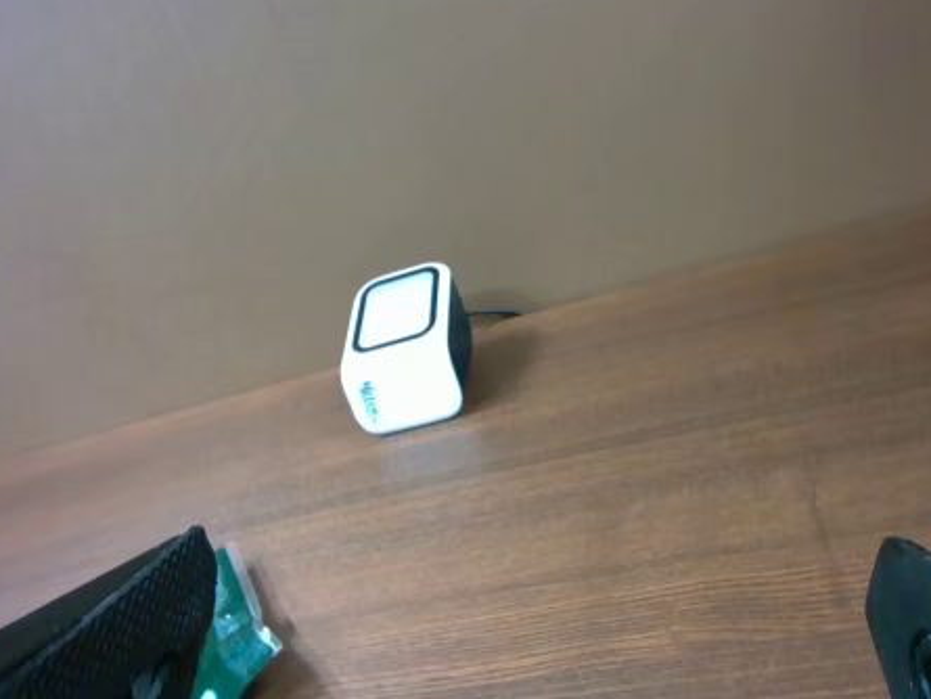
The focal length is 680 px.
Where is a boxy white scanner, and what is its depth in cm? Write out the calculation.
Location: (411, 342)
Opposite edges: (341, 367), (468, 332)
Apparent span = sqrt((468 - 341)^2 + (367 - 332)^2) = 132 px
True span: about 10.2 cm
Depth = focal length * true span / apparent span = 680 * 10.2 / 132 = 52.5 cm
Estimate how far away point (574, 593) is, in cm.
33.2
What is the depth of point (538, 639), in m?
0.315
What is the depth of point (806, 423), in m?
0.387
